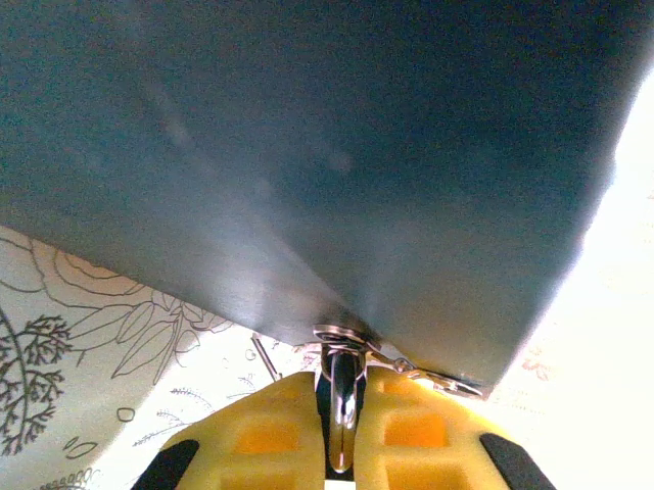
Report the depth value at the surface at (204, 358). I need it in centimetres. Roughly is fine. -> roughly 11 cm
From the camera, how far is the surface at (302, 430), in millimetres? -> roughly 67 mm
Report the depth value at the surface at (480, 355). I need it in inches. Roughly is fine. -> roughly 3 in
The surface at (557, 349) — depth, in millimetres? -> roughly 610 mm
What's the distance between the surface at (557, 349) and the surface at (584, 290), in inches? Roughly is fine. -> roughly 4 in
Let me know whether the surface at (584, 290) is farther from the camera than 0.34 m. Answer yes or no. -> yes
